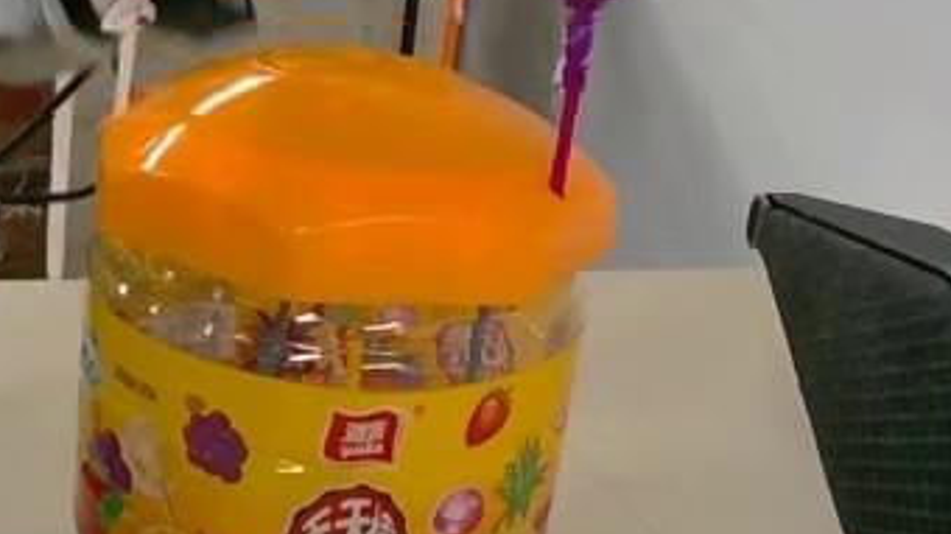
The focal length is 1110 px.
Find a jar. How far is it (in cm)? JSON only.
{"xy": [331, 362], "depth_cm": 26.7}
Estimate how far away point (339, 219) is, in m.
0.261
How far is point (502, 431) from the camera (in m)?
0.288
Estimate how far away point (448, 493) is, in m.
0.282
